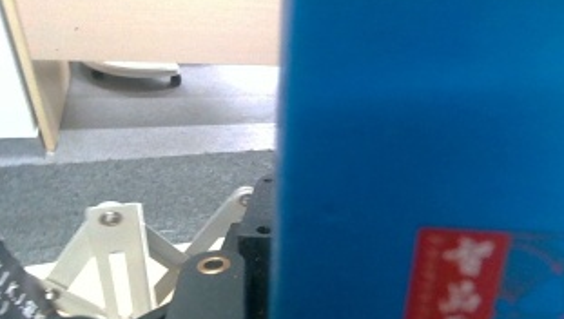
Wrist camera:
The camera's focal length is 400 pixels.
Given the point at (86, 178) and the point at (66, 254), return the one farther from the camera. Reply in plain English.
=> In terms of distance to the camera, between the point at (86, 178) and the point at (66, 254) the larger belongs to the point at (86, 178).
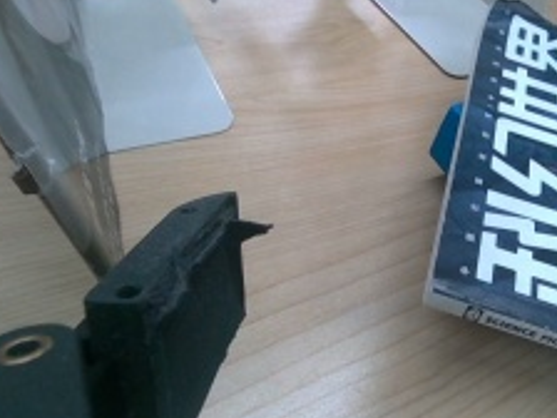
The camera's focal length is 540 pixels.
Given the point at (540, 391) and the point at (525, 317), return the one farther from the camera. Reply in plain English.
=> In terms of distance to the camera, between the point at (540, 391) and the point at (525, 317) the larger belongs to the point at (540, 391).
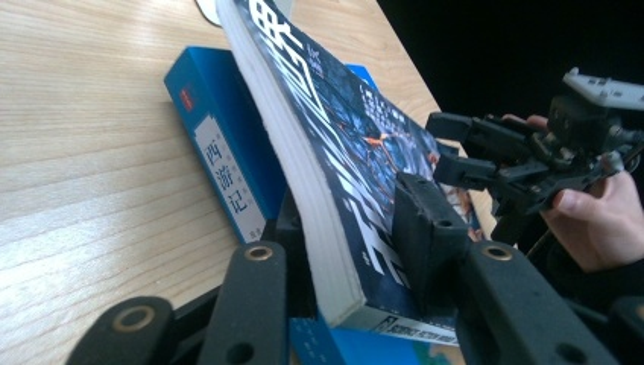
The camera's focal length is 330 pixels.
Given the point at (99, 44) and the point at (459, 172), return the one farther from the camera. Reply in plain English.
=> In terms of distance to the camera, between the point at (99, 44) and the point at (459, 172) the larger belongs to the point at (459, 172).
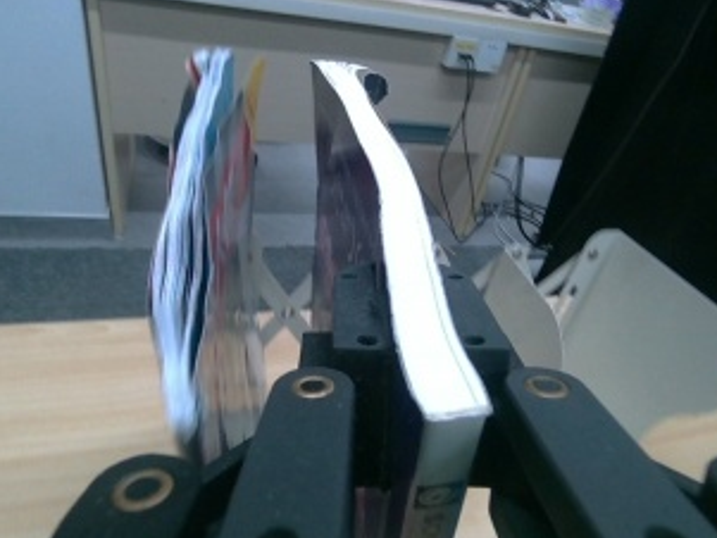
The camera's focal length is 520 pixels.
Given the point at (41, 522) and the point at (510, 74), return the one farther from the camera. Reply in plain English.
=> In terms of distance to the camera, between the point at (41, 522) and the point at (510, 74) the larger belongs to the point at (510, 74).
